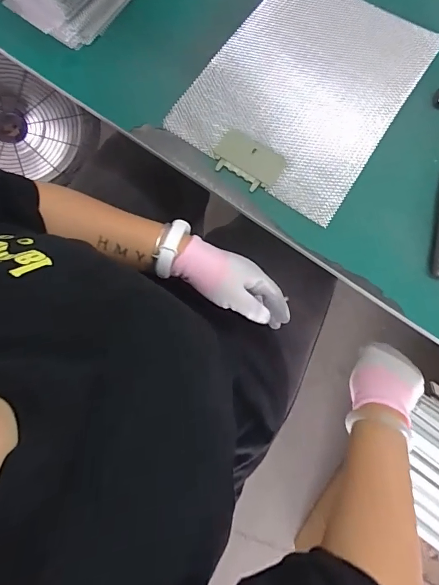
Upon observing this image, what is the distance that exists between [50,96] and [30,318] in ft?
3.123

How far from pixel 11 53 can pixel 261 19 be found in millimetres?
353

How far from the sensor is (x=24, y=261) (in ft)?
1.018

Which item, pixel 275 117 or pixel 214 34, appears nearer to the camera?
pixel 275 117

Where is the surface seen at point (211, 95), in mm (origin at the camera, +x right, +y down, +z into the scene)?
(-10, -263, 469)

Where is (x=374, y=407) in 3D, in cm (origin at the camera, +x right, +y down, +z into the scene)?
(18.9, 12.1, 50.6)

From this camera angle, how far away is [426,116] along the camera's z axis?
0.440 metres

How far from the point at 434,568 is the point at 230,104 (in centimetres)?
88.7

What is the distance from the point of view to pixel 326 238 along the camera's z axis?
0.461 meters

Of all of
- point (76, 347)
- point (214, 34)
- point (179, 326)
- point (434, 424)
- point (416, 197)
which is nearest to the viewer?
point (76, 347)

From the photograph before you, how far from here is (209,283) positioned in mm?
478

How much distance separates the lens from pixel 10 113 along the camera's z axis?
97.9 cm

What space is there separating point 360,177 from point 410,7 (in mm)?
307

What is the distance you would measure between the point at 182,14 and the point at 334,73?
0.274 metres

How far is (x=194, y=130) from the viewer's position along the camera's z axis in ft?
1.577

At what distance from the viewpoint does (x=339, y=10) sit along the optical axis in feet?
1.507

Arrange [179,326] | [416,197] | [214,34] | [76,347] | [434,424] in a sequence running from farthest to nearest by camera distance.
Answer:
[434,424]
[214,34]
[416,197]
[179,326]
[76,347]

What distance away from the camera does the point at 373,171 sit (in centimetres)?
45.0

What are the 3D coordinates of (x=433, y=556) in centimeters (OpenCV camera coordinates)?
(39.5, 44.1, 83.2)

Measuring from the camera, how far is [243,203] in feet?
1.545

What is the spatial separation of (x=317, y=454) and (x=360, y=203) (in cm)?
74.1
